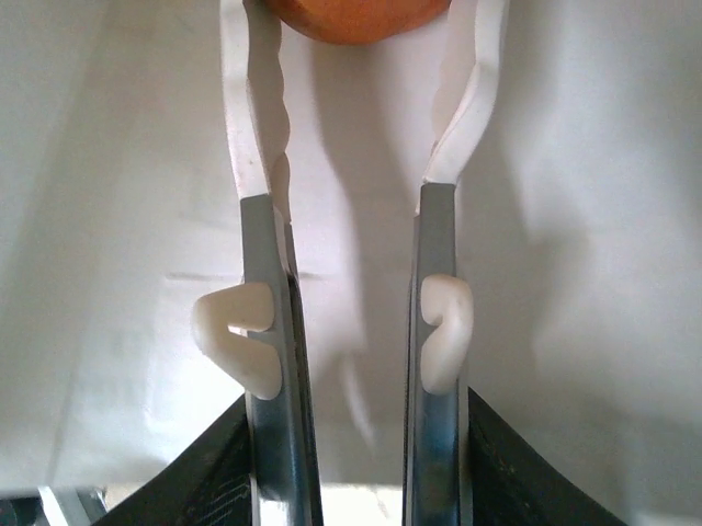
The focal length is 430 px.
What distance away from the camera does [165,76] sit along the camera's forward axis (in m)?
0.190

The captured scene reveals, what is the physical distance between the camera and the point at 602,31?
14.5cm

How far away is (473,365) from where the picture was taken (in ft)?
0.498

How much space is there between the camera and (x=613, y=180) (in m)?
0.143

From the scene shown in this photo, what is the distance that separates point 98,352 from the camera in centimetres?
19.3

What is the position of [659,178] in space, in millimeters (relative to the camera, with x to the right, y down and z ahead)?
(101, -27, 139)

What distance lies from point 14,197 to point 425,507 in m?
0.237

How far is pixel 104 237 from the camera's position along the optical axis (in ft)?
0.638

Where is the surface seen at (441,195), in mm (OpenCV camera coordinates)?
(18, -13, 85)

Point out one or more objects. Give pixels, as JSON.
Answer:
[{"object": "rounded orange-brown bun", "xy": [357, 13]}]

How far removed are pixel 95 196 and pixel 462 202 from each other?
0.164 metres

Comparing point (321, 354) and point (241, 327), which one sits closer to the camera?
point (241, 327)

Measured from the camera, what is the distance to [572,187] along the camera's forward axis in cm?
14.6

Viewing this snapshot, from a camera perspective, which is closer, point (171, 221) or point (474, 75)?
point (474, 75)

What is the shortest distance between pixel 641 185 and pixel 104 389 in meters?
0.228

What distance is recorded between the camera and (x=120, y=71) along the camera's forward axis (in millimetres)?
196

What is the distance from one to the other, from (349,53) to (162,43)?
88 mm

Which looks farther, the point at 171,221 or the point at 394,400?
the point at 171,221
